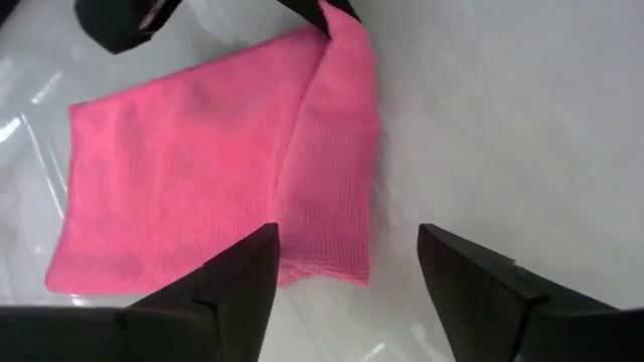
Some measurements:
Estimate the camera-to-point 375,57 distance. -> 174 mm
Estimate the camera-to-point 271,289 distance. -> 91 mm
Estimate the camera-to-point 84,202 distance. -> 234 mm
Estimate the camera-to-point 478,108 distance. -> 150 mm
